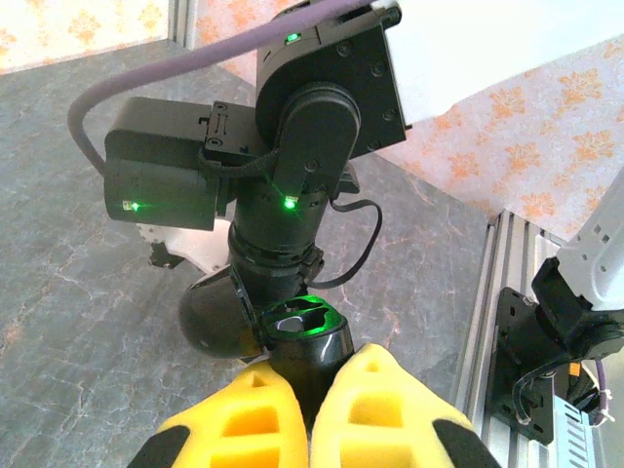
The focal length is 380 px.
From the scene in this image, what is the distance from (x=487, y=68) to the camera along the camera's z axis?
6.61 inches

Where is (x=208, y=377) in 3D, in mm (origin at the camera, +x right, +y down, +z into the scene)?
(-86, 124, 331)

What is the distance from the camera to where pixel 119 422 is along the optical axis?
28.7cm

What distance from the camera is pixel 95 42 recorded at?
0.64 metres

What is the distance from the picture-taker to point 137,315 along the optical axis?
0.35 meters

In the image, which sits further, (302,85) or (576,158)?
(576,158)

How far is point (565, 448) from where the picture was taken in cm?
39.0

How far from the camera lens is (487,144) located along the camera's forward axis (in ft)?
2.13

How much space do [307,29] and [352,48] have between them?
0.084 feet

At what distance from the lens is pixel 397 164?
0.74 m

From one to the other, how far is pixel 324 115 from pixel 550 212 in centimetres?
65.4

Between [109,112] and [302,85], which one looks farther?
[109,112]

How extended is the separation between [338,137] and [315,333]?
0.10 meters

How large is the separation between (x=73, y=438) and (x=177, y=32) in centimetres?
75.2

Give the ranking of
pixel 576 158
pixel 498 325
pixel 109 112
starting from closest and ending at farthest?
1. pixel 498 325
2. pixel 109 112
3. pixel 576 158

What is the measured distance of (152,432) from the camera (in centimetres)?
28.9

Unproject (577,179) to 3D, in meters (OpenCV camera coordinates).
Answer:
(0.438, -0.089, 0.616)

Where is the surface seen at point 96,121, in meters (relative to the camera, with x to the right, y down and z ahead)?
(-0.288, -0.155, 0.518)

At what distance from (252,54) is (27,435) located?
2.292ft

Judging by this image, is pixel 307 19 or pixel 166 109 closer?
pixel 307 19

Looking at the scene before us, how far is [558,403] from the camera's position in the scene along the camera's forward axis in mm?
429

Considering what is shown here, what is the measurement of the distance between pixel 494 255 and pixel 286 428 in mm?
600

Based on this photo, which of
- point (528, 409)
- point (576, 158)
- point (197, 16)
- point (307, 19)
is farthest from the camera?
point (197, 16)
